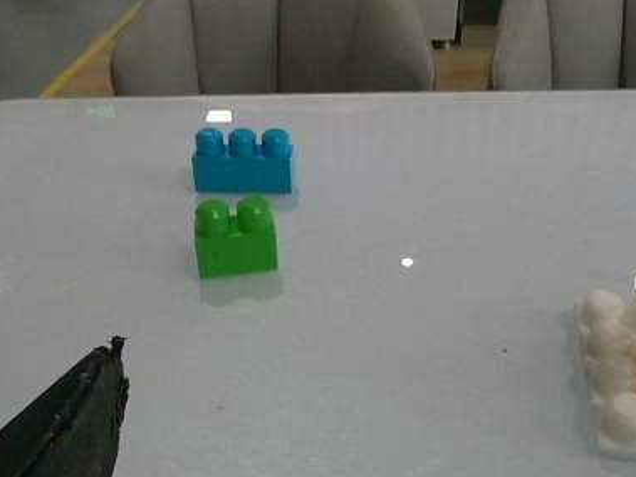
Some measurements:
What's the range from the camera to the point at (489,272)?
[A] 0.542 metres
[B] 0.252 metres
A
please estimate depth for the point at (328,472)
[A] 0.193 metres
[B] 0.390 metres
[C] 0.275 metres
B
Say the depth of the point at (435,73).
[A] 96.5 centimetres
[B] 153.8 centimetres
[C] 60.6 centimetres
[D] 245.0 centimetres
A
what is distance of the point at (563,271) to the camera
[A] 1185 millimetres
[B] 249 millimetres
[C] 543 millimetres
C
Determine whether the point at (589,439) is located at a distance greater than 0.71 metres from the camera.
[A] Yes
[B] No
B
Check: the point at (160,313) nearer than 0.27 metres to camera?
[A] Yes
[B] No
B
